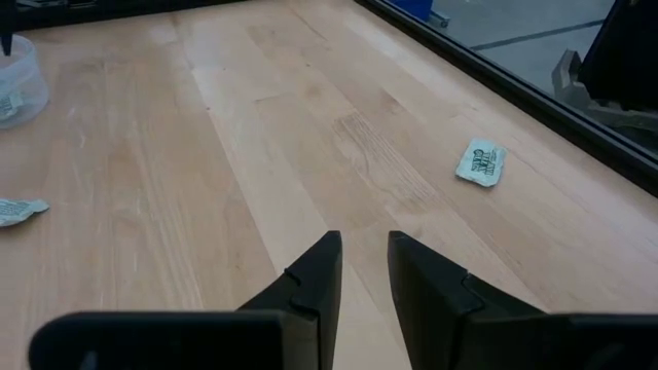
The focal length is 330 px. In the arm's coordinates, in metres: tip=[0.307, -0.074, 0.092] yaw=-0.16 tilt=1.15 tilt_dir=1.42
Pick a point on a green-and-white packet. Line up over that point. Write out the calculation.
Green-and-white packet: at (16, 210)
Spot straight below the gripper: (351, 354)
Error right in the image ~ -0.243 m
Error up in the image ~ 0.093 m
Image right, in the arm's axes = (cos(yaw), sin(yaw)) = (cos(-0.16), sin(-0.16)) = (0.987, -0.159)
Image up, in the arm's axes = (-sin(yaw), cos(yaw)) = (0.159, 0.987)
Move = error right * image right + error up * image up = -0.243 * (0.987, -0.159) + 0.093 * (0.159, 0.987) = (-0.225, 0.130) m
Target = tip + move = (0.307, -0.074) + (-0.225, 0.130) = (0.082, 0.056) m
Distance to move = sqrt((-0.225)**2 + 0.130**2) = 0.260 m
Lined up already (within 0.02 m)? 0.260 >= 0.02, so no
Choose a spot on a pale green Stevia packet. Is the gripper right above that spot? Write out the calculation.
Pale green Stevia packet: at (483, 159)
Spot straight below the gripper: (351, 354)
Error right in the image ~ 0.123 m
Error up in the image ~ 0.161 m
Image right, in the arm's axes = (cos(yaw), sin(yaw)) = (cos(-0.16), sin(-0.16)) = (0.987, -0.159)
Image up, in the arm's axes = (-sin(yaw), cos(yaw)) = (0.159, 0.987)
Move = error right * image right + error up * image up = 0.123 * (0.987, -0.159) + 0.161 * (0.159, 0.987) = (0.147, 0.139) m
Target = tip + move = (0.307, -0.074) + (0.147, 0.139) = (0.454, 0.065) m
Distance to move = sqrt(0.147**2 + 0.139**2) = 0.202 m
Lined up (within 0.02 m)? 0.202 >= 0.02, so no
